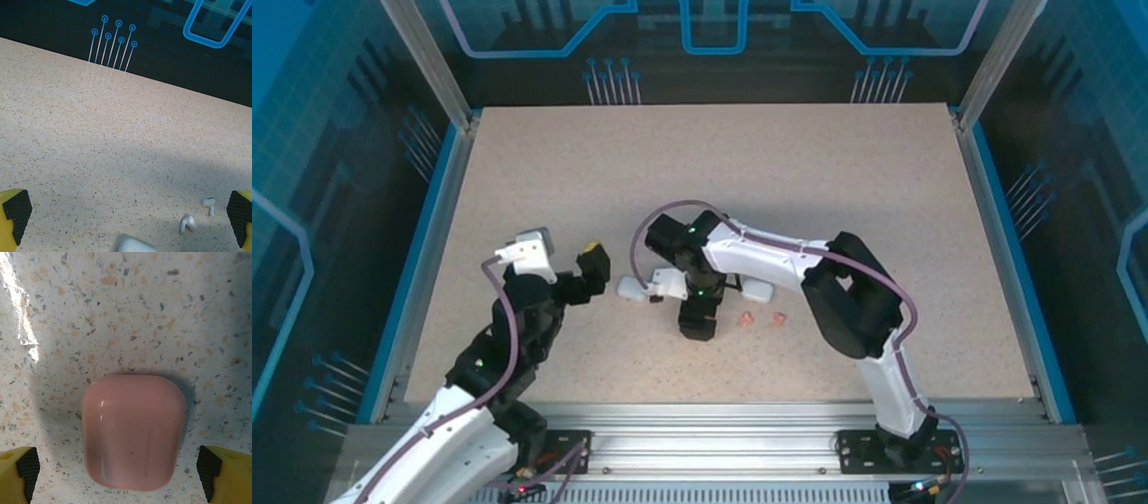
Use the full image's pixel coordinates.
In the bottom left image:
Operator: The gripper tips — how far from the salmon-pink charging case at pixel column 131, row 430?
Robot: 0.7 inches
